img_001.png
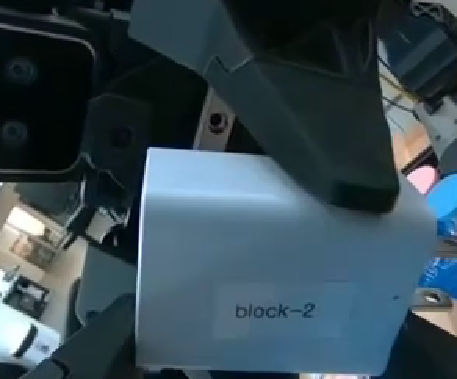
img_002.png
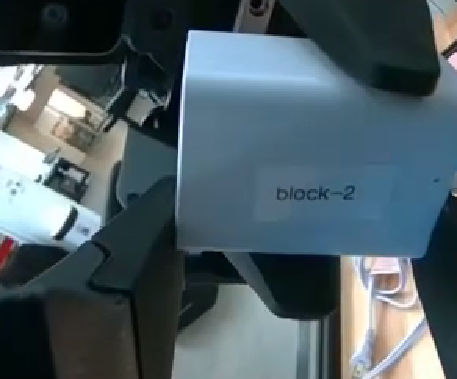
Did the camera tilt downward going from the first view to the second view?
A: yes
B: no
A
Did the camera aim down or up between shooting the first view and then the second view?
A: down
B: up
A
